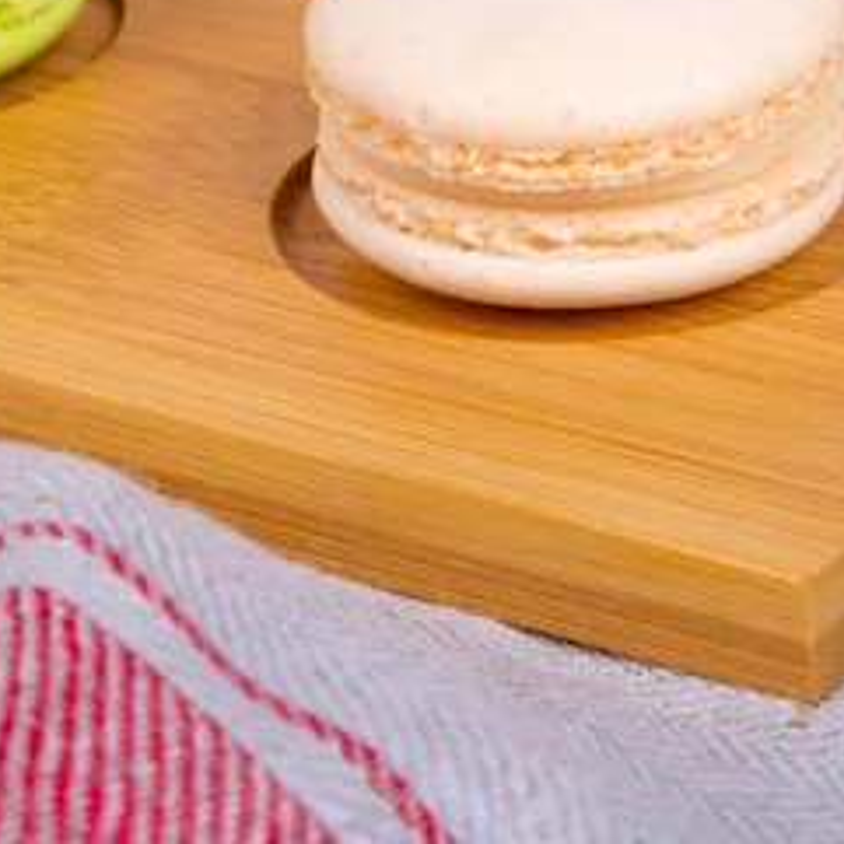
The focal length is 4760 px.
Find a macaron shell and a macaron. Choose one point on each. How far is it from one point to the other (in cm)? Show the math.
Macaron shell: pixel (579, 274), depth ≈ 39.8 cm
Macaron: pixel (579, 99), depth ≈ 39.1 cm
Gap in the image plane ≈ 1.5 cm
Depth gap = 39.8 − 39.1 = 0.7 cm
Total distance = √(gap in the image plane² + depth gap²) = √(1.5² + 0.7²) = 1.7 cm
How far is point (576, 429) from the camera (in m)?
0.39
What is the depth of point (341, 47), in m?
0.40
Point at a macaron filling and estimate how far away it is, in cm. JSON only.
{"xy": [604, 204], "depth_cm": 39.8}
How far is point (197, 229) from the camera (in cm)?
42.3
